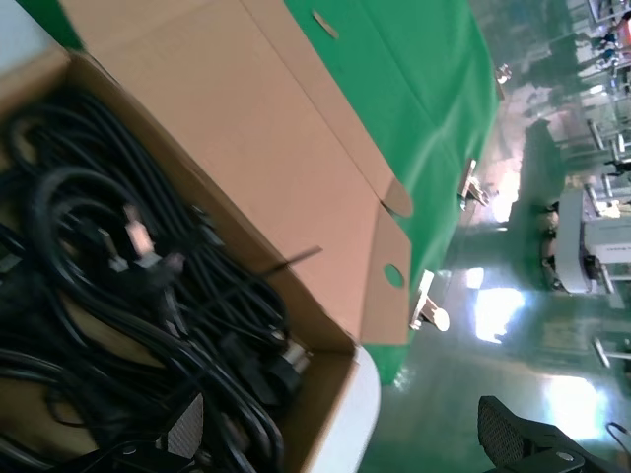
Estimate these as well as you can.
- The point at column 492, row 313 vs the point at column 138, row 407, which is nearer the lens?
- The point at column 138, row 407.
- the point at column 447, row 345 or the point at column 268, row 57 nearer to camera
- The point at column 268, row 57.
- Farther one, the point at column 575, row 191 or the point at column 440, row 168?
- The point at column 575, row 191.
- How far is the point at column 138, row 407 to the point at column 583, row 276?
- 3.57m.
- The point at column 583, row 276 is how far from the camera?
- 3.01m.
